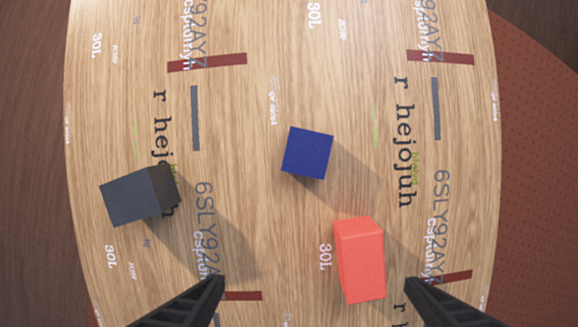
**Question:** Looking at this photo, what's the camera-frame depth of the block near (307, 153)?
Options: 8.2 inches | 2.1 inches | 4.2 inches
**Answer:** 8.2 inches

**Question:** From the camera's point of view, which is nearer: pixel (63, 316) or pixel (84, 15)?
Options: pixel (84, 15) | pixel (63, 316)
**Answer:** pixel (84, 15)

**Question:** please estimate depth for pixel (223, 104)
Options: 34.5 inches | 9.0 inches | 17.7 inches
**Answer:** 9.0 inches

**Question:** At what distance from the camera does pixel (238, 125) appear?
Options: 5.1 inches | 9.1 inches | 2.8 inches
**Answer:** 9.1 inches

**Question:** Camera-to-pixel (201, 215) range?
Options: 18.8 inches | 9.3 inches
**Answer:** 9.3 inches

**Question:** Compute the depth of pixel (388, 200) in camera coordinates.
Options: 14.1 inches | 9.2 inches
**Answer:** 9.2 inches

